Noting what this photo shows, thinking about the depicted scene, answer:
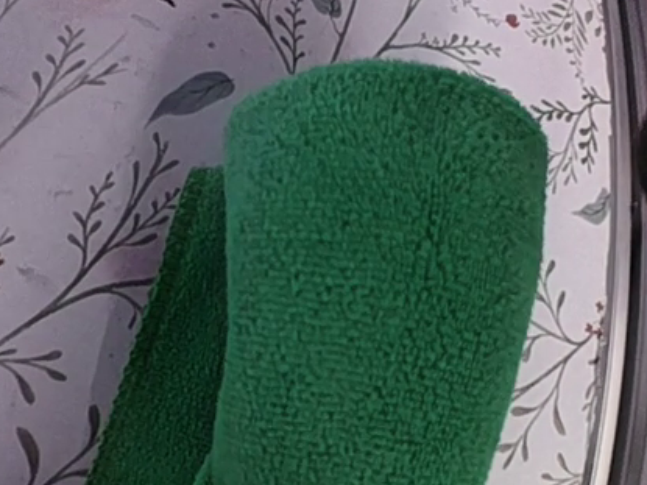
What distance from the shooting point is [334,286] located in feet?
0.226

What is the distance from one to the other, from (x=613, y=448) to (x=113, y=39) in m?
0.226

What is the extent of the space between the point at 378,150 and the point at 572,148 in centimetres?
15.3

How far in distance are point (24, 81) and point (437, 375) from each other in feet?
0.406

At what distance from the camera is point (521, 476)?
0.142 m

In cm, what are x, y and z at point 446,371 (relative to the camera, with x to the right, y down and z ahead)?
(1.6, 1.7, 6.8)

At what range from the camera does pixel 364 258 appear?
6.9 centimetres

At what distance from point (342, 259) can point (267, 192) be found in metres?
0.015

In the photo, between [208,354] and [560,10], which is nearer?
[208,354]

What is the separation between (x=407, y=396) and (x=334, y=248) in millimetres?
22

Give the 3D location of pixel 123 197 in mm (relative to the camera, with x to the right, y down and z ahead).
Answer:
(-49, -11, 124)

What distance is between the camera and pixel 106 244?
0.391 ft

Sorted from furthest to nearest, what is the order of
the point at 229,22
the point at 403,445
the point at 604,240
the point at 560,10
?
1. the point at 560,10
2. the point at 604,240
3. the point at 229,22
4. the point at 403,445

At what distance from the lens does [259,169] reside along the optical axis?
2.99 inches

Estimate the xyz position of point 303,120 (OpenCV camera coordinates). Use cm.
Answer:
(-0.3, -1.7, 7.3)

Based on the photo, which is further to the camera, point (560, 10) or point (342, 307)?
point (560, 10)

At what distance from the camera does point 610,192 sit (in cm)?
19.3

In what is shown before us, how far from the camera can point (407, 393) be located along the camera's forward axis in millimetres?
67

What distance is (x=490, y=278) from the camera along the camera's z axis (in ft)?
0.233

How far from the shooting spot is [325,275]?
0.228ft

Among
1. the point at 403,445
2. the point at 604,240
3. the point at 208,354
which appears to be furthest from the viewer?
the point at 604,240

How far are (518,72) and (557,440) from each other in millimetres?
136

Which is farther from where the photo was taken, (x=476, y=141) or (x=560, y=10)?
(x=560, y=10)
